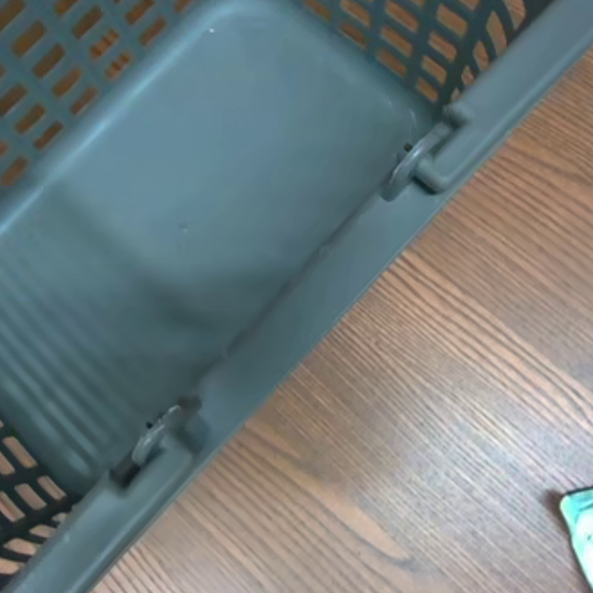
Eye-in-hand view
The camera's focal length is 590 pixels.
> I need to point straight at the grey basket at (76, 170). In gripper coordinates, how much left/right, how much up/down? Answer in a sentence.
Move 15 cm to the left and 5 cm down.
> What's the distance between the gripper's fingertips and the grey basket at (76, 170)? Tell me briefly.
About 40 cm from the grey basket at (76, 170).
